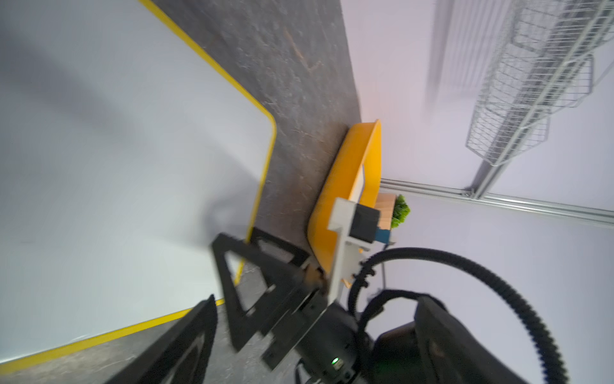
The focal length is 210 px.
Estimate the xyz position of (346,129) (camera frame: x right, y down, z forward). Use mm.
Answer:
(92, -140, 541)

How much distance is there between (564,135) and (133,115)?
2.659 feet

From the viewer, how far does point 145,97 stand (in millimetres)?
150

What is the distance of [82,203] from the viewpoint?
129 mm

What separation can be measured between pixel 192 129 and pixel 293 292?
14.9 cm

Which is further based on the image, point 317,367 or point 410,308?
point 410,308

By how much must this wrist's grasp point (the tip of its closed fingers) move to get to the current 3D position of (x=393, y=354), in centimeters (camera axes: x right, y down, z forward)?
(5.6, 5.3, 4.9)

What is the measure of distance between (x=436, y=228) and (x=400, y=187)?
198mm

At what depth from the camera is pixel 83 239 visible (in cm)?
13.2

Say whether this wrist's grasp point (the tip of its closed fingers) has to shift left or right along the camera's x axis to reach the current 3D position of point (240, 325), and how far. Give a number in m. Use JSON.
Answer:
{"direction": "left", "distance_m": 0.050}

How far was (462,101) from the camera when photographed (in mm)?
528

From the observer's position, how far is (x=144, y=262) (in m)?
0.165

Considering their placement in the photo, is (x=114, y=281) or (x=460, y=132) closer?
(x=114, y=281)

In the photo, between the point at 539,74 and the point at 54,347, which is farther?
the point at 539,74

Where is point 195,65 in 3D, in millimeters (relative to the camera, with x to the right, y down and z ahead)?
(-94, -95, 177)

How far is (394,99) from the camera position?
1.890ft

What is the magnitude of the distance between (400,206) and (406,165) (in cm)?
19.1

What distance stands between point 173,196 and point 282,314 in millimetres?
124

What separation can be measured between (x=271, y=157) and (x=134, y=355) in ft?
0.711

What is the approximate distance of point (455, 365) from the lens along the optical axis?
71 mm

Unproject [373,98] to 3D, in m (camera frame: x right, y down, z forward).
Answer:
(0.175, -0.234, 0.591)

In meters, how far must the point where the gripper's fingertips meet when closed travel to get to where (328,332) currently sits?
0.090

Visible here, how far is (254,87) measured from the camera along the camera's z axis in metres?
0.239

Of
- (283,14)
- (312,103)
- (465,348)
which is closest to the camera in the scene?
(465,348)

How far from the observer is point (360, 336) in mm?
170

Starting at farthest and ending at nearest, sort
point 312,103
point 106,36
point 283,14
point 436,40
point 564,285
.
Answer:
point 564,285, point 436,40, point 312,103, point 283,14, point 106,36

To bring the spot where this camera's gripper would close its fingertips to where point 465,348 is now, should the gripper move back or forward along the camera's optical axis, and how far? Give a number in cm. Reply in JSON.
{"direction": "back", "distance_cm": 2.8}
